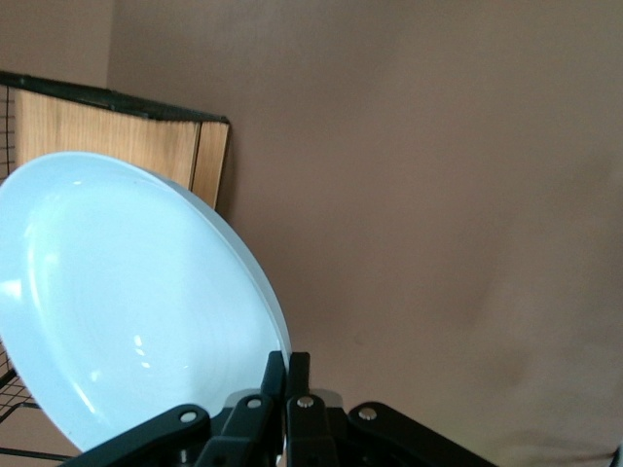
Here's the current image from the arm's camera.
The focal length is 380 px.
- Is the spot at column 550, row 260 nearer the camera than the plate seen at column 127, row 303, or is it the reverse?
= plate seen at column 127, row 303
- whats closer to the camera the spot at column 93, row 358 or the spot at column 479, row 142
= spot at column 93, row 358
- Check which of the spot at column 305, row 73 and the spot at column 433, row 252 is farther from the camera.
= spot at column 433, row 252
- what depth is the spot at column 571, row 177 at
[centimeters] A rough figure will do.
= 51
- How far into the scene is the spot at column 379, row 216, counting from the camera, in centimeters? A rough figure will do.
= 52
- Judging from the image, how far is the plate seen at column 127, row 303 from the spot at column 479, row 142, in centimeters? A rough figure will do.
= 46
